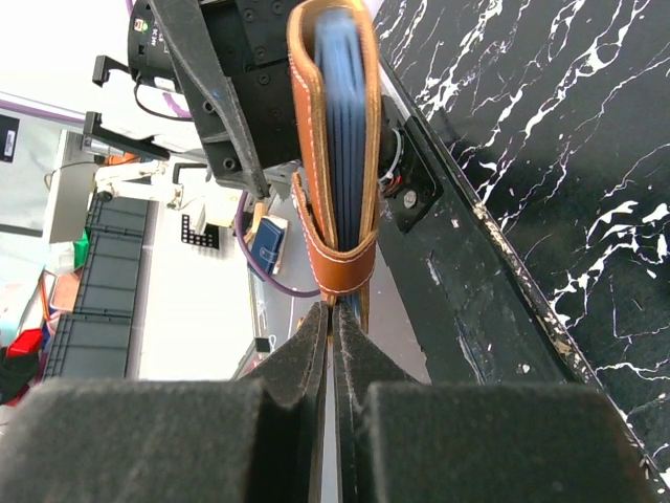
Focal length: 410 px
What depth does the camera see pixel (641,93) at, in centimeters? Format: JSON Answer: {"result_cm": 25.9}
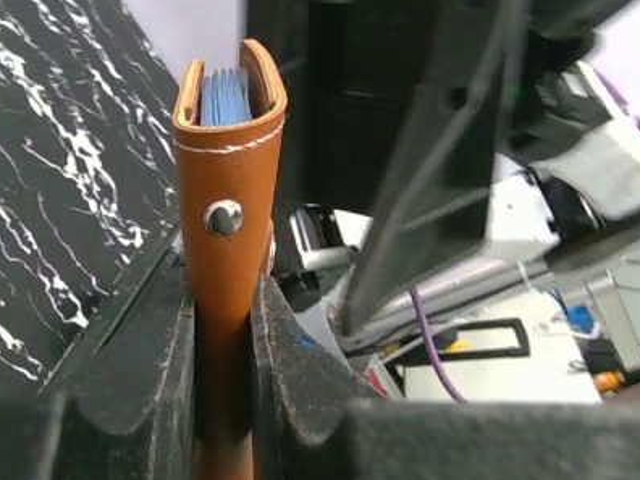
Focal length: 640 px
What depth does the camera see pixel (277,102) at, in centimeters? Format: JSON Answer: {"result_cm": 10.8}
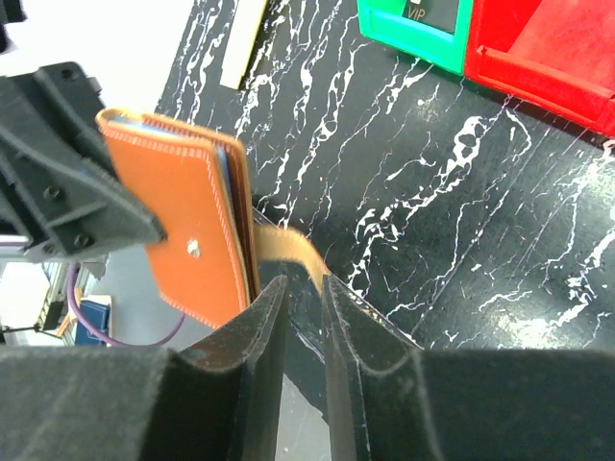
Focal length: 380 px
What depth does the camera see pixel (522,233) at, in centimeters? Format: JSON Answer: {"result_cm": 29.8}
